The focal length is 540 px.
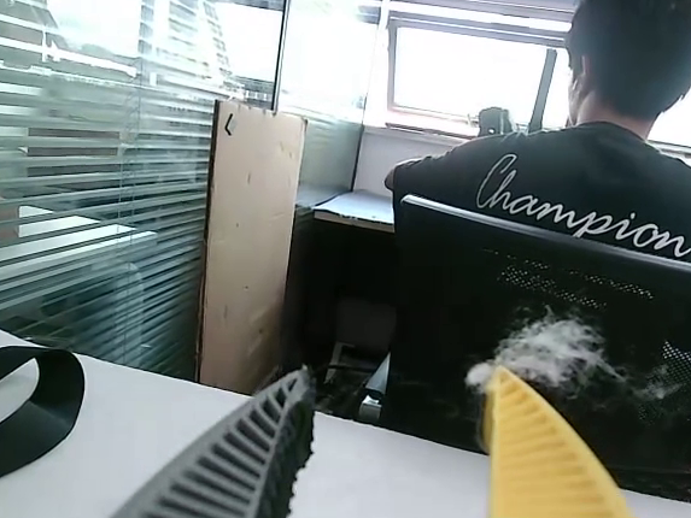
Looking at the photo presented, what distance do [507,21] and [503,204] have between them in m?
1.455

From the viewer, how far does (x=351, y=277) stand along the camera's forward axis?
199.5 centimetres

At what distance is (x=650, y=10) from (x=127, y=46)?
678mm

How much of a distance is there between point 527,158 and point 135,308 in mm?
642

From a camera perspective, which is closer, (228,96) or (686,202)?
(686,202)

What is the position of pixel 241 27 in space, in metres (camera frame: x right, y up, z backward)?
(-0.192, 0.430, -1.023)

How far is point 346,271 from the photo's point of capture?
78.42 inches

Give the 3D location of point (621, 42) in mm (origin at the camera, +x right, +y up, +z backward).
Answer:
(349, 273, -686)

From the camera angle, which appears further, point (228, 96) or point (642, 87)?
point (228, 96)

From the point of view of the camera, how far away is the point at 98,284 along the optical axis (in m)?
0.805

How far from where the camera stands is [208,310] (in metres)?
1.016

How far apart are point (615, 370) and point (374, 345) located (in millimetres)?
1517

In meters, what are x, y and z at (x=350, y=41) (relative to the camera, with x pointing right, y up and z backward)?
(0.015, 0.650, -1.640)

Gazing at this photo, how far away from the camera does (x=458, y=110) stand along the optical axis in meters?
2.129

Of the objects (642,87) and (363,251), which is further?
(363,251)

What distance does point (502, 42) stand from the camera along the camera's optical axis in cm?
201.9

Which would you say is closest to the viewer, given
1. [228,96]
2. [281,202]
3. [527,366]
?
[527,366]

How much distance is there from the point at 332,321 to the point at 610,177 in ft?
4.468

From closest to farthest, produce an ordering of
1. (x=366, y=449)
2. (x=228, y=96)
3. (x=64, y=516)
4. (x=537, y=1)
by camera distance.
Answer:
(x=64, y=516) → (x=366, y=449) → (x=228, y=96) → (x=537, y=1)

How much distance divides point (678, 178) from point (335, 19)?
1039mm

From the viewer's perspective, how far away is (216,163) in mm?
956

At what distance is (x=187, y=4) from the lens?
86.3cm

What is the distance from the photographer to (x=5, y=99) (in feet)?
2.003
